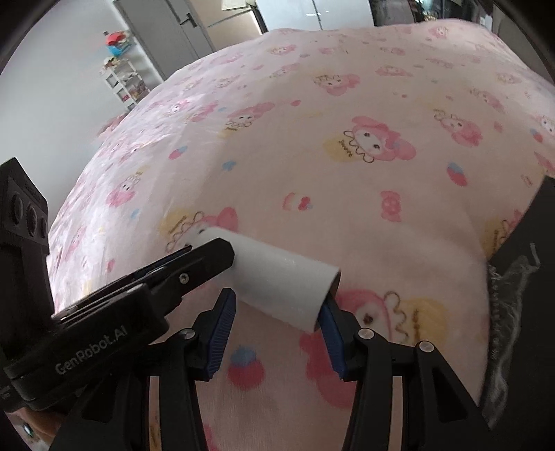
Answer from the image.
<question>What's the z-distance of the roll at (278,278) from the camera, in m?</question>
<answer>0.116 m</answer>
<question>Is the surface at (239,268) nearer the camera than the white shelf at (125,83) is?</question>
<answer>Yep</answer>
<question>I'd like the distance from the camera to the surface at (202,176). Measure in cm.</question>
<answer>24.3 cm</answer>
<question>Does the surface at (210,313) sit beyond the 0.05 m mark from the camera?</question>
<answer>Yep</answer>
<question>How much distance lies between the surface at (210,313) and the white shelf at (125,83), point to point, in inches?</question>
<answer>101.0 in</answer>
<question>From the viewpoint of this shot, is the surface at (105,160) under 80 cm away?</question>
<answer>Yep</answer>
